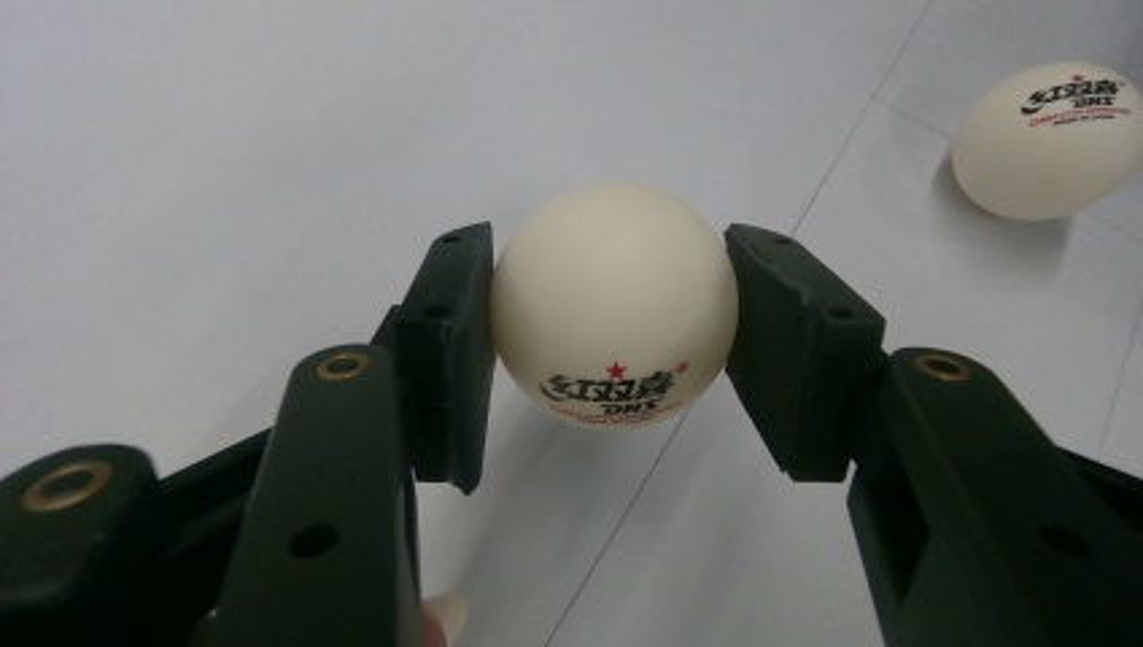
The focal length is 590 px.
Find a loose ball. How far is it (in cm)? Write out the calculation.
Position in the image: (1049, 138)
Edge pixels: (1045, 66), (1045, 219)
Apparent span = 219 - 66 = 153 px
Physical span: about 3.8 cm
Distance = focal length * physical span / apparent span = 590 * 3.8 / 153 = 14.7 cm
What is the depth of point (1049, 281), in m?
0.164
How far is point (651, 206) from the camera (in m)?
0.093
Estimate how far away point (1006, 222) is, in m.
0.171
